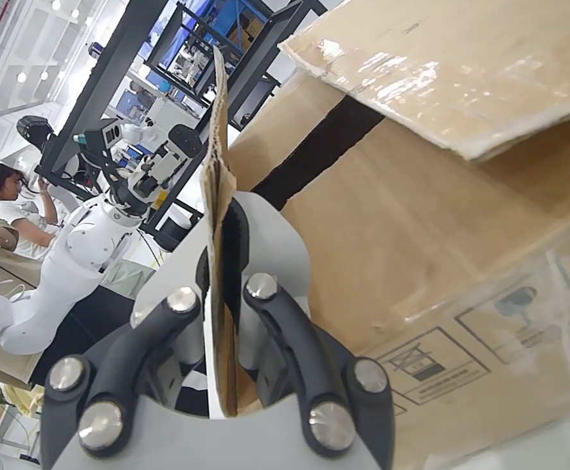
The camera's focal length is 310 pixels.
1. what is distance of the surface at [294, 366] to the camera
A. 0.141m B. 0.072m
B
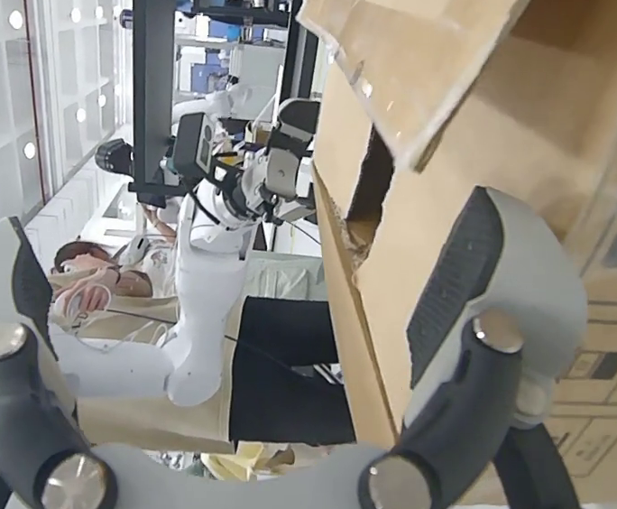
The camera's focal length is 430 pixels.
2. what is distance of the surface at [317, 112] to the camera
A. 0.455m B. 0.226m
A
